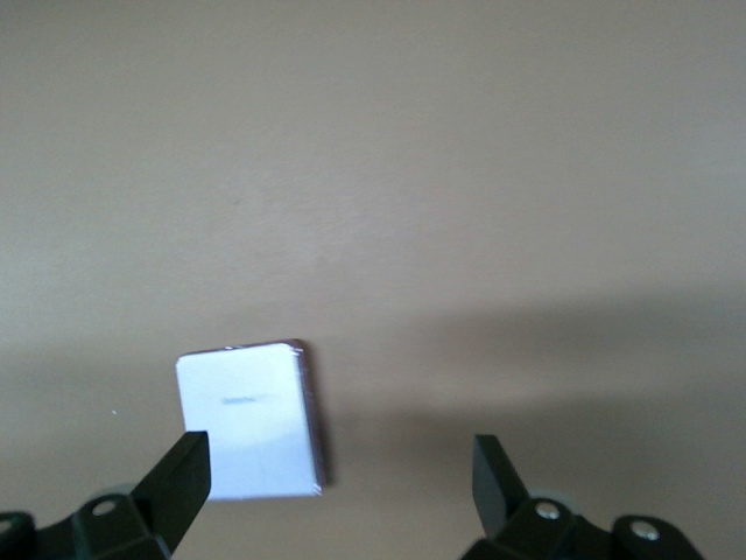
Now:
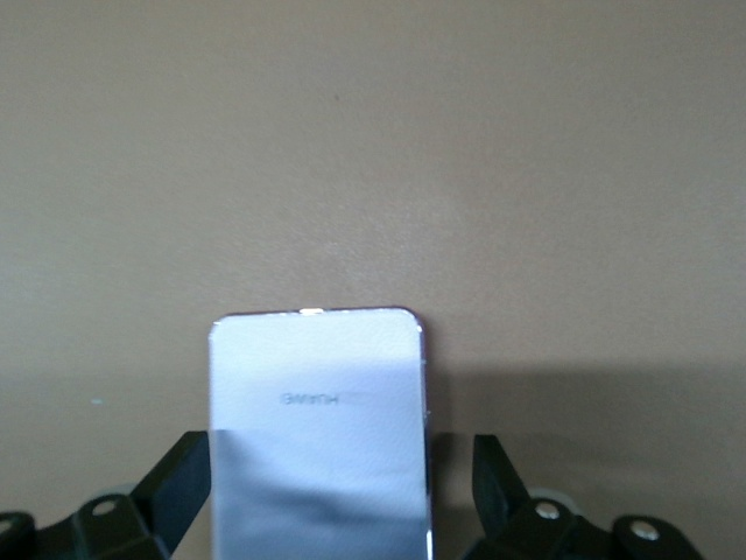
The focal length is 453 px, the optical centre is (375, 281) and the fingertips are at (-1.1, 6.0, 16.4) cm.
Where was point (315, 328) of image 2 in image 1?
[235, 359]
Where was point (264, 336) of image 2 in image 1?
[207, 366]
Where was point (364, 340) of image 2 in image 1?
[264, 363]
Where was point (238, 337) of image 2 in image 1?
[192, 368]
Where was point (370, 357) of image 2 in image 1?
[268, 373]
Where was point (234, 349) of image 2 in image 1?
[191, 376]
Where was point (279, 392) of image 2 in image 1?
[221, 398]
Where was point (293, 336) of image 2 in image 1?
[224, 365]
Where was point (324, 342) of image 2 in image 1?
[242, 367]
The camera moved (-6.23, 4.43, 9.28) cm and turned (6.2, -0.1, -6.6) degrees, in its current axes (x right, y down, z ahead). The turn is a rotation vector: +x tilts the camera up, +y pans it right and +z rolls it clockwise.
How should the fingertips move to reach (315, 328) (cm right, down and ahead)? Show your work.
Match in image 1: (235, 359)
Lens distortion: small
Corrected for the turn = (235, 359) rotated by (-6.2, 0.1, 6.6) degrees = (222, 393)
Shift in x = 222 - 315 = -93 px
Pixels from centre = 222 - 375 = -153 px
Depth = (focal length * move right - pixels from centre * move ahead) / shift = (453 * (-6.23) - (-153) * 9.28) / (-93) = (-2822.19 - (-1419.84)) / (-93) = -1402.35 / (-93) = 15.1 cm
Right of the camera = (x - centre x) * depth / focal length = (315 - 375) * 15.1 / 453 = -2.0 cm
Down from the camera = (y - centre y) * depth / focal length = (328 - 281) * 15.1 / 453 = 1.6 cm
From the fingertips = (right, down, depth) - fingertips = (-2.0, 1.6, 15.1) - (-1.1, 6.0, 16.4) = (-0.9, -4.4, -1.3) cm
Would the fingertips close on that exact spot? no
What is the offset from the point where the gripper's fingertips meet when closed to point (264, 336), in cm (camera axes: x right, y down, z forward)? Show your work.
Match in image 1: (207, 366)
Lens distortion: small
Corrected for the turn = (207, 366) rotated by (-6.2, 0.1, 6.6) degrees = (192, 397)
Shift in x = 192 - 264 = -72 px
Pixels from centre = 192 - 375 = -183 px
Depth = (focal length * move right - pixels from centre * move ahead) / shift = (453 * (-6.23) - (-183) * 9.28) / (-72) = (-2822.19 - (-1698.24)) / (-72) = -1123.95 / (-72) = 15.6 cm
Right of the camera = (x - centre x) * depth / focal length = (264 - 375) * 15.6 / 453 = -3.8 cm
Down from the camera = (y - centre y) * depth / focal length = (336 - 281) * 15.6 / 453 = 1.9 cm
From the fingertips = (right, down, depth) - fingertips = (-3.8, 1.9, 15.6) - (-1.1, 6.0, 16.4) = (-2.7, -4.1, -0.8) cm
Would the fingertips close on that exact spot? no
